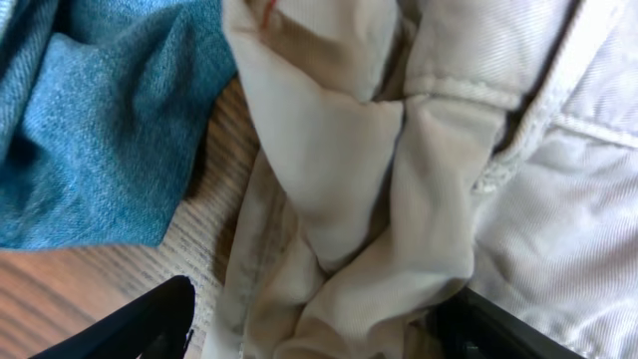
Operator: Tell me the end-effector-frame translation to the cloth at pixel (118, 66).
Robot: Left: 4.6 centimetres, up: 6.3 centimetres and forward: 0.8 centimetres
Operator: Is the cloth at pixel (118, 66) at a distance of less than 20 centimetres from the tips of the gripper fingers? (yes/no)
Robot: Yes
